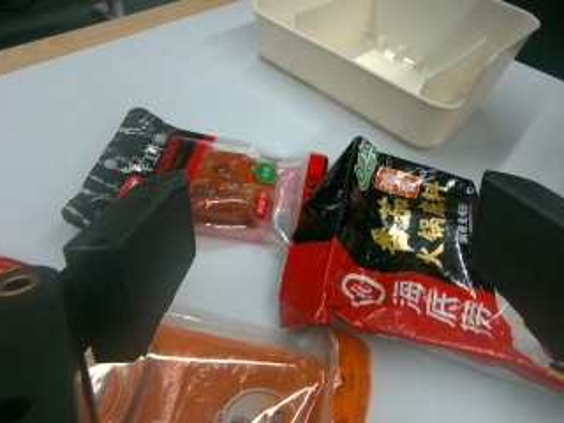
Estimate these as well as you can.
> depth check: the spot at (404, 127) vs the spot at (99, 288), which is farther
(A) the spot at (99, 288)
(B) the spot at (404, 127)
(B) the spot at (404, 127)
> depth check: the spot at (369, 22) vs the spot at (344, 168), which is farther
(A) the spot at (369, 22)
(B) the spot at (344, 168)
(A) the spot at (369, 22)
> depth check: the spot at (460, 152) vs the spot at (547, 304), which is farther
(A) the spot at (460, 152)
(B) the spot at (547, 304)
(A) the spot at (460, 152)
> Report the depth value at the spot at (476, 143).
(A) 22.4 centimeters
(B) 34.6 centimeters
(B) 34.6 centimeters
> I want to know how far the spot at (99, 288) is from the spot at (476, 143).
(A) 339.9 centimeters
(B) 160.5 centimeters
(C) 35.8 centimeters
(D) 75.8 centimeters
(C) 35.8 centimeters
